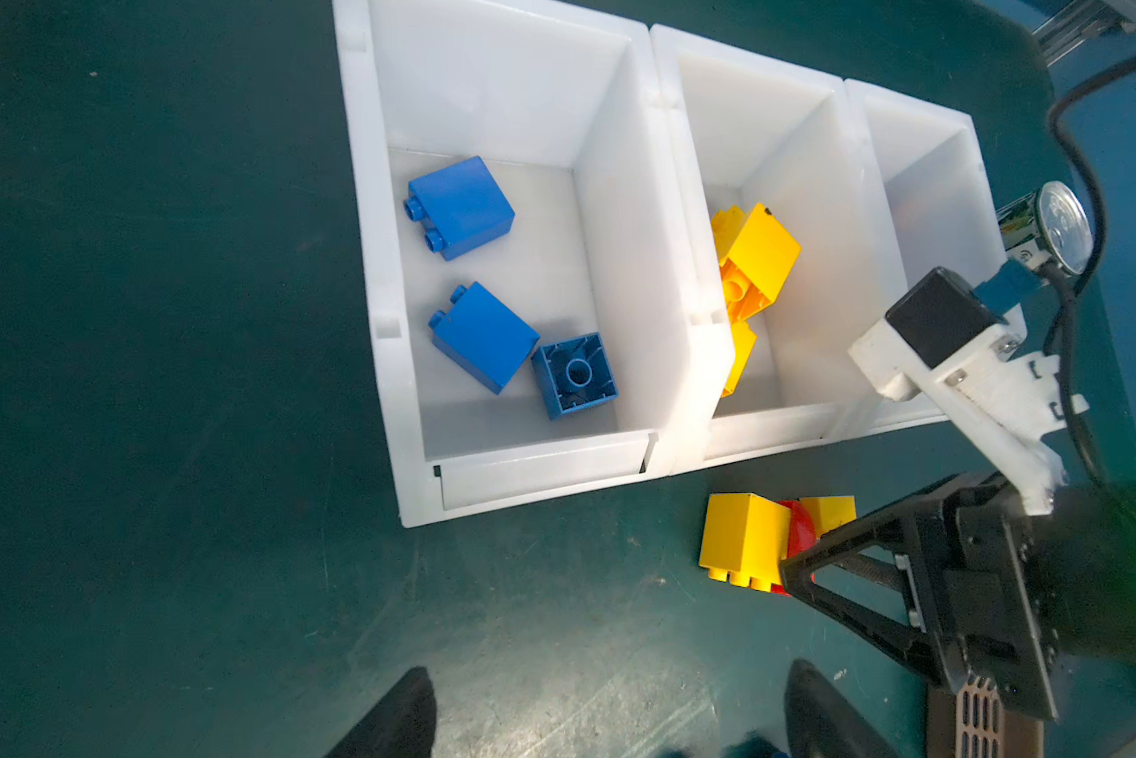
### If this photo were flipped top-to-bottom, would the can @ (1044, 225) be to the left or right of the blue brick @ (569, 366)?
Right

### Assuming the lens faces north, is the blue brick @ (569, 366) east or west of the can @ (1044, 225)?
West

